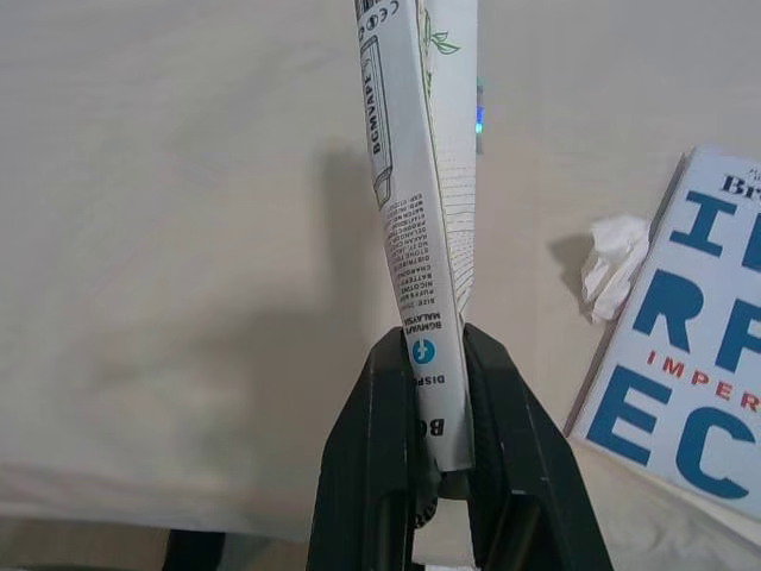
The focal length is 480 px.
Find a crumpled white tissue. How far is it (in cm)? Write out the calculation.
Pixel: (615, 263)
Edge pixels: (602, 322), (623, 216)
Span in the image = √((623 - 602)² + (322 - 216)²) = 108 px
Real span ≈ 5.3 cm
Depth = focal length · real span / span in the image = 480 · 5.3 / 108 = 23.6 cm
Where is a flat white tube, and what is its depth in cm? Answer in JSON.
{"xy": [422, 179], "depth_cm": 9.3}
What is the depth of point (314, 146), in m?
0.28
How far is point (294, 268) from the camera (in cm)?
25.1
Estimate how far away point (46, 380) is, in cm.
22.9
